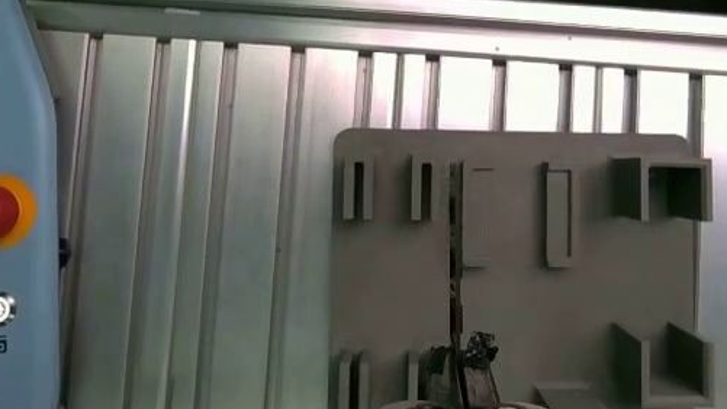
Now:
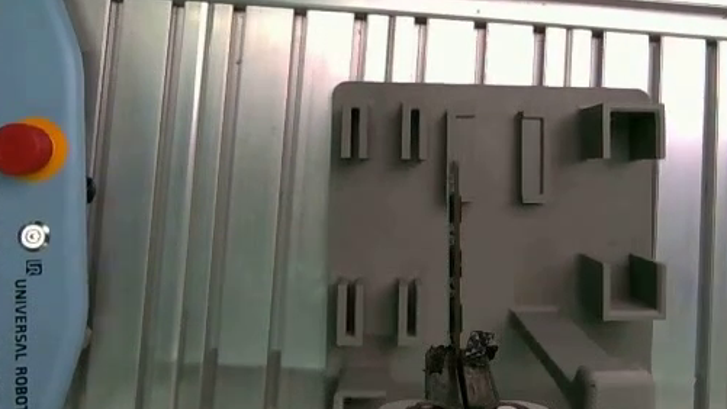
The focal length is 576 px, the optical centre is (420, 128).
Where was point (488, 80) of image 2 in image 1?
[508, 125]
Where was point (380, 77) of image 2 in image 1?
[388, 123]
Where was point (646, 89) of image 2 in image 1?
[685, 134]
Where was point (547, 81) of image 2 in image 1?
[574, 126]
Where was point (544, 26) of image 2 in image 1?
[571, 64]
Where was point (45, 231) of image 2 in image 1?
[10, 303]
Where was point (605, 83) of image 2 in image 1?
[640, 128]
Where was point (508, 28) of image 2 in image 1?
[530, 66]
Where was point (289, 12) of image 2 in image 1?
[286, 49]
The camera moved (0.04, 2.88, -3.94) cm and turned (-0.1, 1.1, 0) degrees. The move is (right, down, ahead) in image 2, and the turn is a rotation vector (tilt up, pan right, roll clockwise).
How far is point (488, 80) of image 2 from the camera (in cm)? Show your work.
In image 1: (508, 125)
Lens distortion: small
Corrected for the turn = (508, 125) rotated by (0.1, -1.1, 0) degrees = (497, 124)
Parallax in y = 124 - 80 = 44 px
Pixels from centre = 124 - 128 = -4 px
Depth = (focal length · move down - pixels from centre · move ahead) / parallax = (576 · 2.88 - (-4) · (-3.94)) / 44 = (1658.88 - 15.76) / 44 = 1643.12 / 44 = 37.3 cm
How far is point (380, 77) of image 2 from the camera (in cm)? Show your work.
In image 1: (388, 123)
Lens distortion: small
Corrected for the turn = (388, 123) rotated by (0.1, -1.1, 0) degrees = (377, 122)
Parallax in y = 122 - 77 = 45 px
Pixels from centre = 122 - 128 = -6 px
Depth = (focal length · move down - pixels from centre · move ahead) / parallax = (576 · 2.88 - (-6) · (-3.94)) / 45 = (1658.88 - 23.64) / 45 = 1635.24 / 45 = 36.3 cm
